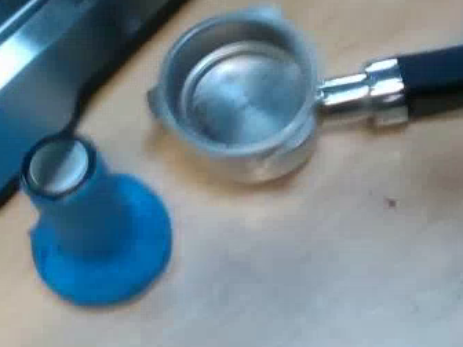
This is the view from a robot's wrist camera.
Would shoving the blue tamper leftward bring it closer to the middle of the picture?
no
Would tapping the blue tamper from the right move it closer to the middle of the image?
no
